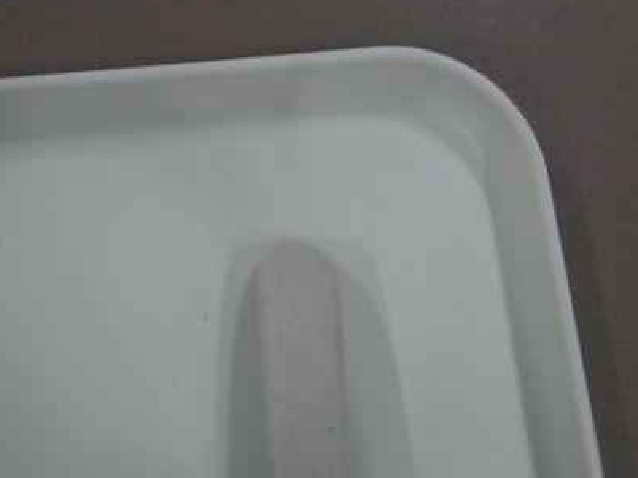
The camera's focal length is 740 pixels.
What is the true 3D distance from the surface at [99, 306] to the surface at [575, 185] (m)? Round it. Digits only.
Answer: 0.12
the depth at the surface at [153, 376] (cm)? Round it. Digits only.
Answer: 16
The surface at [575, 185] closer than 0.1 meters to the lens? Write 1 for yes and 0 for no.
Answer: 0
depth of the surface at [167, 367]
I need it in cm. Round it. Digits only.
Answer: 16
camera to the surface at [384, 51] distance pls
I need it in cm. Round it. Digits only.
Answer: 17
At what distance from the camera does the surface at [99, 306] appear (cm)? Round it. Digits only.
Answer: 16
